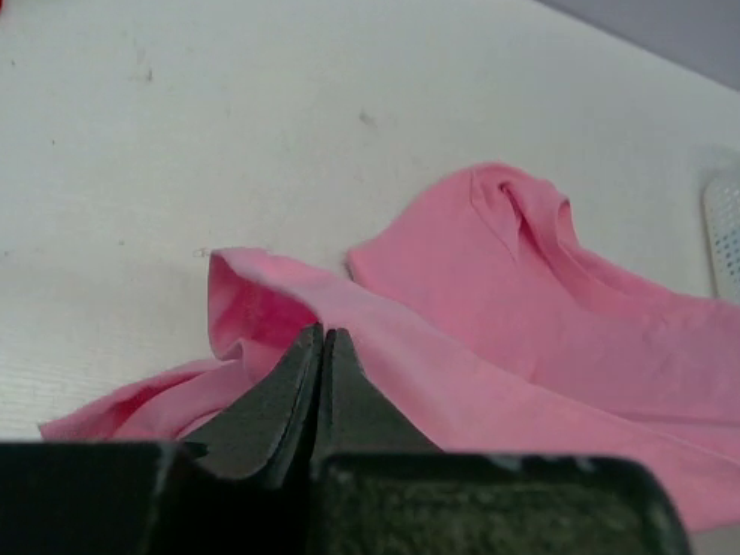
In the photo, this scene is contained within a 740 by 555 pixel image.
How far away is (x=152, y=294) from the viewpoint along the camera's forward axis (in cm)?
41.0

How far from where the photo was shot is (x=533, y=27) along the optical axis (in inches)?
27.91

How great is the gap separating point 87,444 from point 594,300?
566 mm

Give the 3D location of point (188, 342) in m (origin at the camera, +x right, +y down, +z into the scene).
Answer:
(-0.127, 0.045, 0.410)

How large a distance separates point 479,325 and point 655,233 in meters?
0.302

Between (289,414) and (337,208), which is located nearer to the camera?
(289,414)

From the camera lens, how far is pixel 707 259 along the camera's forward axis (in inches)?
27.81

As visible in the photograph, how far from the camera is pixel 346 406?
0.092 metres

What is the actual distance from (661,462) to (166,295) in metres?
0.368

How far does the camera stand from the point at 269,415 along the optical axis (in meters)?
0.088

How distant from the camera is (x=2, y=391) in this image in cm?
35.0

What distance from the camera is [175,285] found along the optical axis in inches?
16.48

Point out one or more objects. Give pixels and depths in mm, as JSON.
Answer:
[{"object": "pink t-shirt", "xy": [549, 339], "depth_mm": 527}]

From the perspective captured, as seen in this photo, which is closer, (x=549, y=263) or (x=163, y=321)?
(x=163, y=321)

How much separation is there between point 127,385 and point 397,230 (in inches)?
10.02

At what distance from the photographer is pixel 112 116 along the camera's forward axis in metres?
0.440

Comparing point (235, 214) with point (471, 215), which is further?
point (471, 215)

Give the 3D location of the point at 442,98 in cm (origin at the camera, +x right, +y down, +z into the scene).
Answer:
(7.4, -18.2, 60.0)
